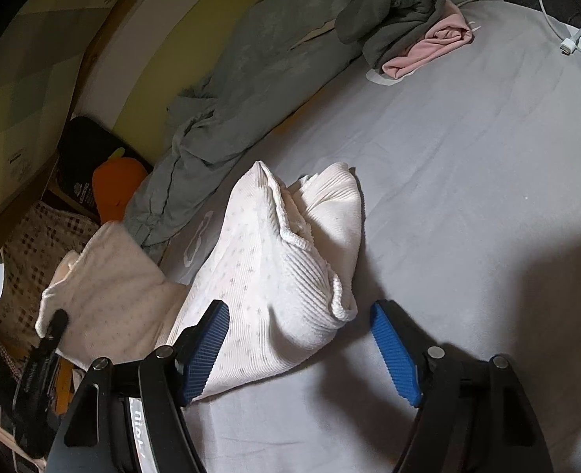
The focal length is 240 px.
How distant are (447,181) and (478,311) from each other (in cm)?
7.1

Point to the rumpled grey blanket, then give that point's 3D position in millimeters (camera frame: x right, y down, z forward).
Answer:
(260,77), at (-65, -333, 427)

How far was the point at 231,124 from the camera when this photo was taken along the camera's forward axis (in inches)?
18.25

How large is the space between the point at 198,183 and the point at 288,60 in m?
0.38

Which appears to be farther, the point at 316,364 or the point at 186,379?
the point at 316,364

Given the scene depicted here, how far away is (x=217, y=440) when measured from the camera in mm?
138

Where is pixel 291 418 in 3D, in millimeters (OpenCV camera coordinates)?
(0, 105, 111)

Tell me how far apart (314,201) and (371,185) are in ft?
0.13

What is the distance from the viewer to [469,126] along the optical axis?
107 millimetres

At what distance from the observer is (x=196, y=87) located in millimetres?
810

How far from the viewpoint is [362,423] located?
0.276ft

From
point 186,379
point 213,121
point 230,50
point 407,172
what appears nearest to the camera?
point 186,379

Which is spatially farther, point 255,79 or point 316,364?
point 255,79

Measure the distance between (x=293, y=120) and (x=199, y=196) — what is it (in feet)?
1.12

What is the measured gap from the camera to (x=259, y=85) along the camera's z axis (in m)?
0.42

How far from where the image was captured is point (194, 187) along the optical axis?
60.0 centimetres

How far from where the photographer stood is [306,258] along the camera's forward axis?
111 millimetres

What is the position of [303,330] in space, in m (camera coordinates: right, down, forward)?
(0.006, 0.043, 0.105)

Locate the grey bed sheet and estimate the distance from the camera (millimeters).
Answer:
[476, 179], 94 millimeters

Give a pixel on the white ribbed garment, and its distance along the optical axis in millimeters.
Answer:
(284, 274), 112 millimeters
